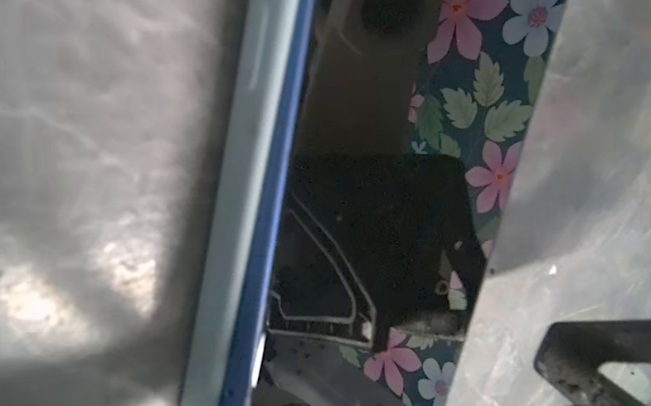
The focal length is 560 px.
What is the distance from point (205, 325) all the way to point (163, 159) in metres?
0.029

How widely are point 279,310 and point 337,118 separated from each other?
33 mm

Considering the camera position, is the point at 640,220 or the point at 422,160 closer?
the point at 422,160

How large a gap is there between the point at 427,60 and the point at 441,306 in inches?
1.78

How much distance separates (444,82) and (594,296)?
0.185m

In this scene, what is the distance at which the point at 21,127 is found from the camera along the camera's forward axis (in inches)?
2.54

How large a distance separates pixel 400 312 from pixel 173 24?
0.062 meters

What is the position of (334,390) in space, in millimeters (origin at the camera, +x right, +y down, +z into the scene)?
(1, 34, 104)

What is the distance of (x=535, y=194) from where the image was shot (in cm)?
17.8

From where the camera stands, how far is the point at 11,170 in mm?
65

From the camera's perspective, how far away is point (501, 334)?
198 mm

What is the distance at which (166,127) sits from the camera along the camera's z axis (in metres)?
0.079

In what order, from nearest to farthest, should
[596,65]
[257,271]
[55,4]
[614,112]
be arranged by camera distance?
[55,4]
[257,271]
[596,65]
[614,112]

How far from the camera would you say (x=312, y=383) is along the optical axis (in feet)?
0.329

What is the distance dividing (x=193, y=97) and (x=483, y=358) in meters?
0.150

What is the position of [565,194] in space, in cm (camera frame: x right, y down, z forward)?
(7.8, -0.2, 19.5)

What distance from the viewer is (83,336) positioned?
7.9cm

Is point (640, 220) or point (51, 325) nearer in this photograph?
point (51, 325)

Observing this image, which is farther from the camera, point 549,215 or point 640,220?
point 640,220

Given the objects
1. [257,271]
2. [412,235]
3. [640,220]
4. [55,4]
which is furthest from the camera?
[640,220]

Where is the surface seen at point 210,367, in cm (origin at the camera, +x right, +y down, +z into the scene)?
(-2.0, 2.7, 9.2)

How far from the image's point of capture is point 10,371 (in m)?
0.073

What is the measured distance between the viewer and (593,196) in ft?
0.703
